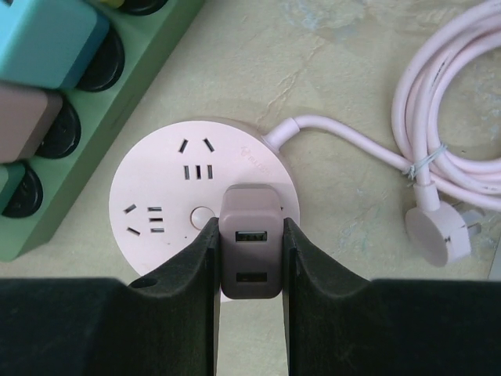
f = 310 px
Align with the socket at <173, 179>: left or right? The socket at <173, 179>? left.
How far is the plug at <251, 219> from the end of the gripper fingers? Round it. That's about 3 centimeters.
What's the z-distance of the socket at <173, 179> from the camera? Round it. About 16 centimeters.
